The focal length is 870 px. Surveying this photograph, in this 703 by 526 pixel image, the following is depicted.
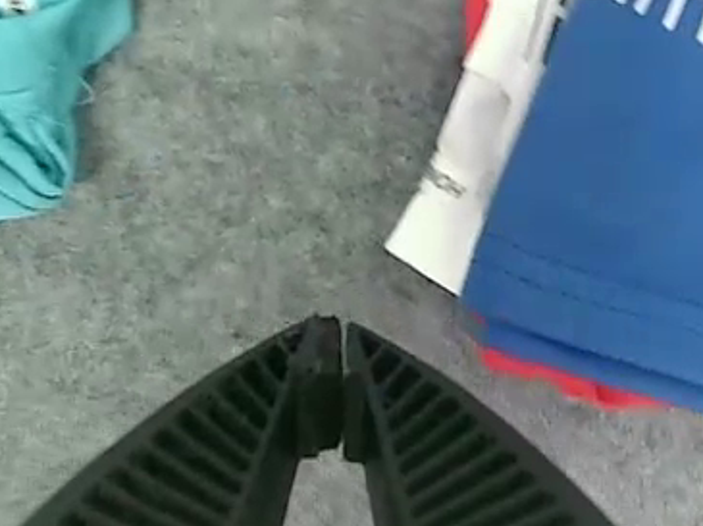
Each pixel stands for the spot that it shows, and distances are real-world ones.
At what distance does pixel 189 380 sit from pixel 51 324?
0.039 meters

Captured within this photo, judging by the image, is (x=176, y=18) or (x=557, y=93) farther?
(x=176, y=18)

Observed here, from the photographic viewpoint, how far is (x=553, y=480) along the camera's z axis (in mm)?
97

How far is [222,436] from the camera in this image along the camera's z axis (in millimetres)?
107

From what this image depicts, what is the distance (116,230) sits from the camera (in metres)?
0.236

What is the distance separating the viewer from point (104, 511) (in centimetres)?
9.4

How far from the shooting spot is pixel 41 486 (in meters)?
0.241

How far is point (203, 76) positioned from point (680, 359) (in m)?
0.141

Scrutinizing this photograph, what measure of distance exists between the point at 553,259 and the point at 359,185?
73 millimetres

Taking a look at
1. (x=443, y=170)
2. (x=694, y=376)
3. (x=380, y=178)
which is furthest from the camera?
(x=380, y=178)

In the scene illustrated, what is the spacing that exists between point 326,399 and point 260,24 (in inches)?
5.51

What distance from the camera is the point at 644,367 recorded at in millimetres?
187

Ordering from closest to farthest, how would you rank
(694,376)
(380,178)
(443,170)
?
1. (694,376)
2. (443,170)
3. (380,178)

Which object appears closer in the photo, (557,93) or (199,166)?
(557,93)

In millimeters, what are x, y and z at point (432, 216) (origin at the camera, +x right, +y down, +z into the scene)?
(20, -12, 217)

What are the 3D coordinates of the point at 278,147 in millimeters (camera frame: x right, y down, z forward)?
(-20, -32, 241)

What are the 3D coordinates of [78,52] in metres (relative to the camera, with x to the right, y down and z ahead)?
(-0.068, -0.052, 0.217)

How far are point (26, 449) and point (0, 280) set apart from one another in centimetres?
4.5

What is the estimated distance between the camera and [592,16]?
0.622ft

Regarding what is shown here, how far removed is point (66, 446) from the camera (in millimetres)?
241

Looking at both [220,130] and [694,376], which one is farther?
[220,130]

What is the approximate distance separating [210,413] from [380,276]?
13.9cm

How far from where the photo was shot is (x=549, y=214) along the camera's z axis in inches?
7.50
